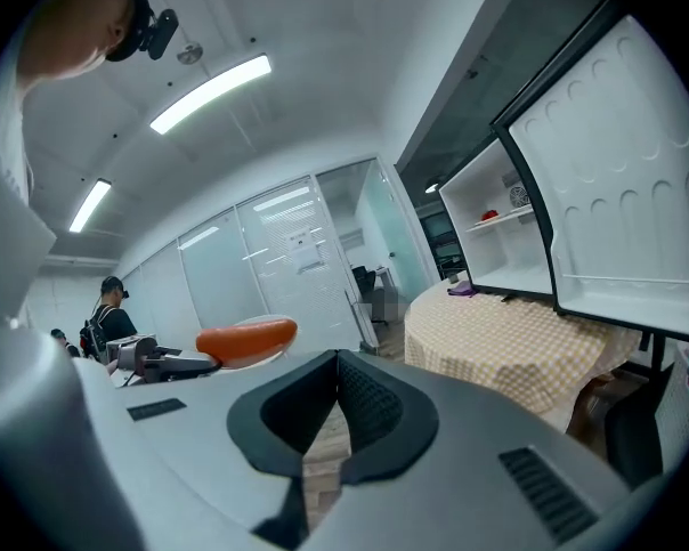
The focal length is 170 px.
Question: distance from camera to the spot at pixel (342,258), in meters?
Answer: 1.950 meters

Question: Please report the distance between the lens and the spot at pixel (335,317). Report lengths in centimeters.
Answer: 195.2 centimeters

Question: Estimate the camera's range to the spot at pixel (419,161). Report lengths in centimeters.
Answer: 246.6 centimeters

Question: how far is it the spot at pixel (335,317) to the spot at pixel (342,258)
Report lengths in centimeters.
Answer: 68.3 centimeters

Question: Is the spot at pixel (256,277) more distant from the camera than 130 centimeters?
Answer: yes

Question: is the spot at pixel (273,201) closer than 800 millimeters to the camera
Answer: no

